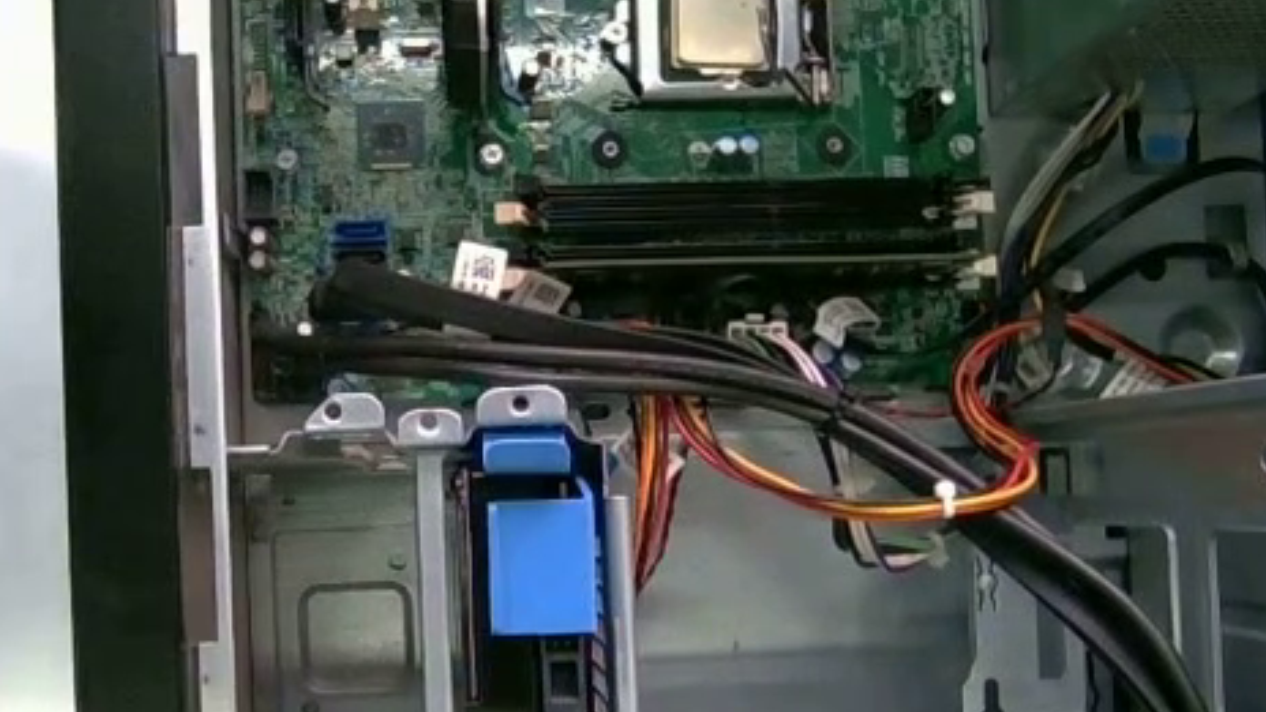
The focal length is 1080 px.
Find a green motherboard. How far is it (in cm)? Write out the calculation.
Position in the image: (358, 137)
Opposite edges: (240, 70), (971, 40)
Span in pixels = sqrt((971 - 240)^2 + (70 - 40)^2) = 732 px
True span: about 24.3 cm
Depth = focal length * true span / span in pixels = 1080 * 24.3 / 732 = 35.9 cm
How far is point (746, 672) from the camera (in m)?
0.367
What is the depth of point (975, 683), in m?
0.312
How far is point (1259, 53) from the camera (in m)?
0.323
